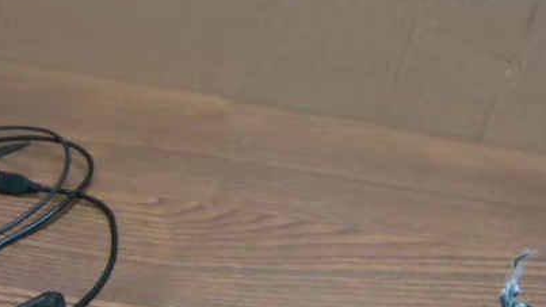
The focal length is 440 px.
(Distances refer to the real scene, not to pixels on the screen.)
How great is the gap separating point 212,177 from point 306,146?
141 millimetres

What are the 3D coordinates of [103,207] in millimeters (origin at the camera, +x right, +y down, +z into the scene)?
(-141, 45, 372)

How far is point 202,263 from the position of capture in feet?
1.11

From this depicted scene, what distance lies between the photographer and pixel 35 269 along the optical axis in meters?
0.31

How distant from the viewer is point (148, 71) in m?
0.61

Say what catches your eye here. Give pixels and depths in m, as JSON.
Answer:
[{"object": "small connector", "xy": [2, 181], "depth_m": 0.370}, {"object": "cardboard wall", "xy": [263, 15], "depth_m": 0.573}]

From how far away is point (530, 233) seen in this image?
0.45 m

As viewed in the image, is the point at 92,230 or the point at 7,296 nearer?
the point at 7,296

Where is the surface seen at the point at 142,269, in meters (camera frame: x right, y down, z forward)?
(-0.095, 0.085, 0.323)

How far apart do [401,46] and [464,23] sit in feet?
0.27

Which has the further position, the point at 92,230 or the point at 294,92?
the point at 294,92

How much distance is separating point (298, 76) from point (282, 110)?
52 millimetres

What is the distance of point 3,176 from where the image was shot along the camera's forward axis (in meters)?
0.37

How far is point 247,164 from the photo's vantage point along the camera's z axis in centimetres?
47.6

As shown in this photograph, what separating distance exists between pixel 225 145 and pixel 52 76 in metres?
0.27

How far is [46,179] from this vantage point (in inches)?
15.64

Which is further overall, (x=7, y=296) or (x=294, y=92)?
(x=294, y=92)

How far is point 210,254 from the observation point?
1.138 ft
